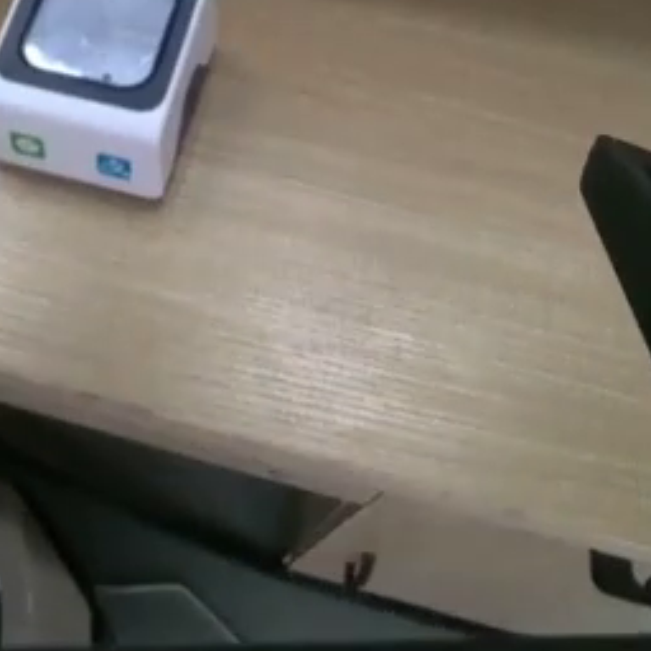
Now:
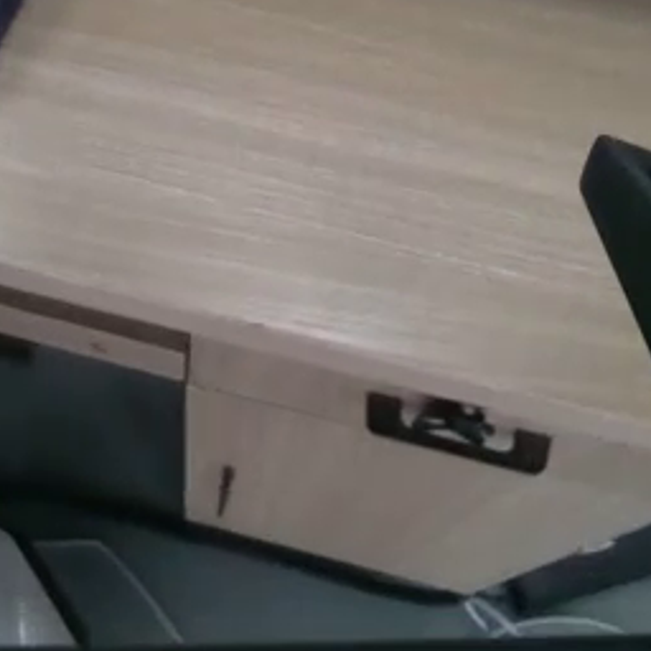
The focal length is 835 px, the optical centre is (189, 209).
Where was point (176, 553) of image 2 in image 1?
[269, 595]
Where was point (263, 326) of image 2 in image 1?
[517, 510]
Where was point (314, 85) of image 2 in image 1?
[537, 199]
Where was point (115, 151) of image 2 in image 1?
[325, 286]
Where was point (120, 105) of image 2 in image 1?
[323, 227]
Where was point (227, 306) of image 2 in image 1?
[475, 485]
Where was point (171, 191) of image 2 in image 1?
[394, 338]
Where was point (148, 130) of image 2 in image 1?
[359, 260]
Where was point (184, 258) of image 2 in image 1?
[419, 423]
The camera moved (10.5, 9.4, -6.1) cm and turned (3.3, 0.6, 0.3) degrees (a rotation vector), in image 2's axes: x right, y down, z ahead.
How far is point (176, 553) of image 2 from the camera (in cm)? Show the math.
Same point in image 1: (269, 595)
Lens distortion: small
Without the rotation = (269, 595) rotated by (-3.3, -0.6, -0.3) degrees = (265, 654)
Parallax in y = 654 − 553 = 101 px
Pixels from centre = 654 − 209 = 445 px
Depth = (focal length × move down − pixels from centre × move ahead) / parallax = (835 × 9.4 − 445 × (-6.1)) / 101 = (7849 − (-2714.5)) / 101 = 10563.5 / 101 = 104.6 cm
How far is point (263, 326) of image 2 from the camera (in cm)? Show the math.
Same point in image 1: (517, 510)
Lens distortion: small
Without the rotation = (517, 510) rotated by (-3.3, -0.6, -0.3) degrees = (516, 562)
Parallax in x = 516 − 263 = 253 px
Pixels from centre = 516 − 189 = 327 px
Depth = (focal length × move right − pixels from centre × move ahead) / parallax = (835 × 10.5 − 327 × (-6.1)) / 253 = (8767.5 − (-1994.7)) / 253 = 10762.2 / 253 = 42.5 cm
